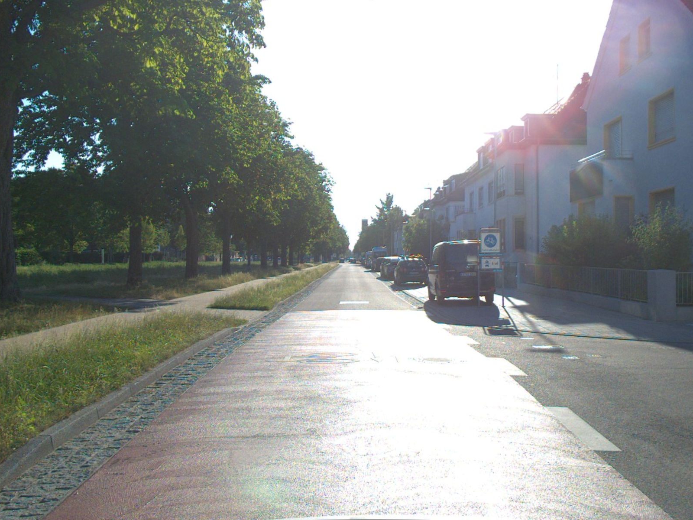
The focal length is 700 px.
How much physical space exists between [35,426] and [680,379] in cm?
730

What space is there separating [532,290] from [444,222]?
4499 centimetres

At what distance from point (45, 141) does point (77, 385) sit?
20.0 meters

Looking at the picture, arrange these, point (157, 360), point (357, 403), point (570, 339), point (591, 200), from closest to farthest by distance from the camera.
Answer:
point (357, 403) < point (157, 360) < point (570, 339) < point (591, 200)

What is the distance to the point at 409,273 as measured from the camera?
38627 mm

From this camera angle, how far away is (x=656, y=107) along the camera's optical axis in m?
22.9

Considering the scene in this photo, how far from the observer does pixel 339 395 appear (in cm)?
741

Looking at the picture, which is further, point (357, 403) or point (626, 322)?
point (626, 322)

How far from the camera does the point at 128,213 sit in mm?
26926

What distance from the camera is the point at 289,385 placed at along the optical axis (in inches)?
312

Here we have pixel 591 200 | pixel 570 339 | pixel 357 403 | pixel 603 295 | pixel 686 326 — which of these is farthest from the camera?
pixel 591 200

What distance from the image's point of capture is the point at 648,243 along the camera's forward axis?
16675mm

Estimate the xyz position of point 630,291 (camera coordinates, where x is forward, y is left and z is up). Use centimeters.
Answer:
(1751, -721, -77)

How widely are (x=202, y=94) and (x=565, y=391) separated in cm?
2064

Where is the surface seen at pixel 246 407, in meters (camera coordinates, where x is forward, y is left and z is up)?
(6.90, 0.98, -1.38)

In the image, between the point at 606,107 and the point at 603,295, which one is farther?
the point at 606,107

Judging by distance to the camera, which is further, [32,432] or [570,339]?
[570,339]

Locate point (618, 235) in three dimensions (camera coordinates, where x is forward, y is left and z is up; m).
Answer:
(20.85, -8.22, 0.71)

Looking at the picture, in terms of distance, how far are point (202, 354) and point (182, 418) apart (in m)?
4.17

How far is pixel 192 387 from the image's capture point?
26.4 feet

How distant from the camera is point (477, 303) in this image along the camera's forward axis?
22.6 meters

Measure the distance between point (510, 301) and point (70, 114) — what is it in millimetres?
14705

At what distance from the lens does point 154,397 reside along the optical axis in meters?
7.61
